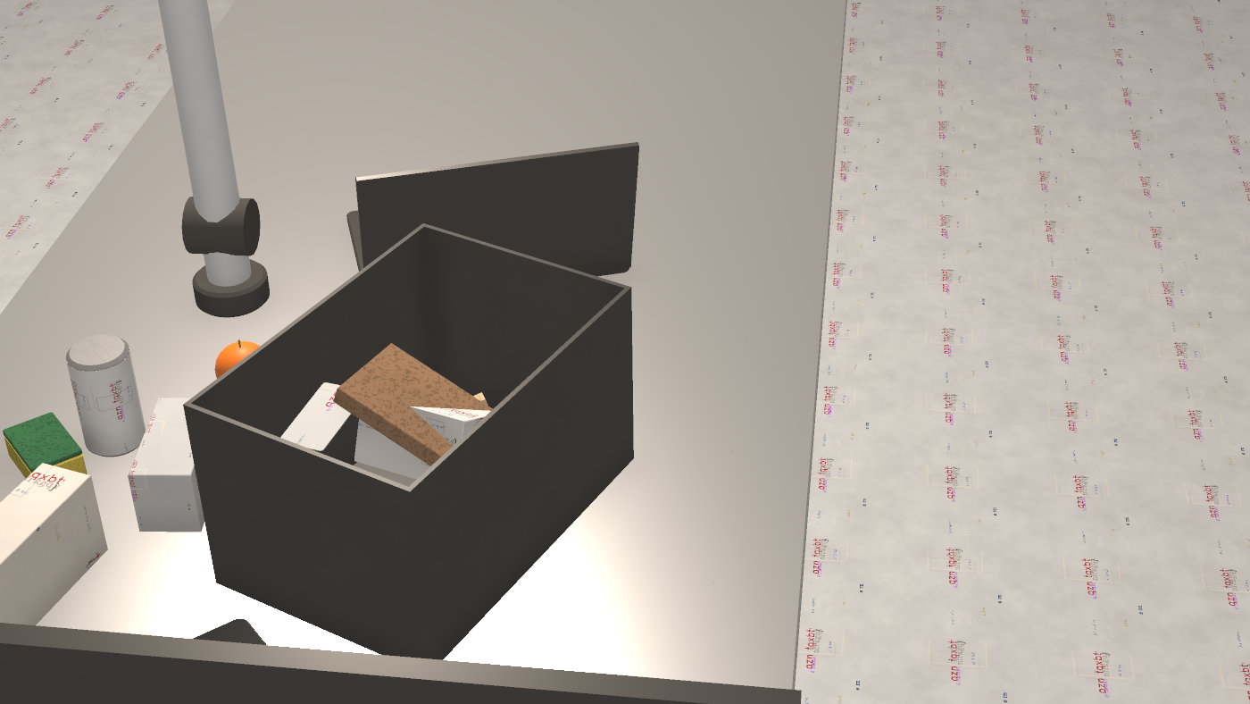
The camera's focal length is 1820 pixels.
Is the sponge at pixel (43, 445) further away from the camera than the surface at (1005, 352)?

Nope.

In this picture, how far from the camera is the surface at (552, 208) (metres)?

Somewhere near 2.17 metres.

Which is nearer in depth, the surface at (926, 103) or the surface at (490, 307)?

The surface at (490, 307) sits closer.

How far is the box at pixel (394, 398) from where the picture was taken (metres)?

Depth: 1.77 metres.

What's the straight distance from the surface at (552, 208) over to the surface at (314, 581) (metres)?

roughly 0.63 metres

Could you work out the distance between the can at pixel (106, 395) and the box at pixel (394, 398) (metres)?

About 0.37 metres, straight-line.

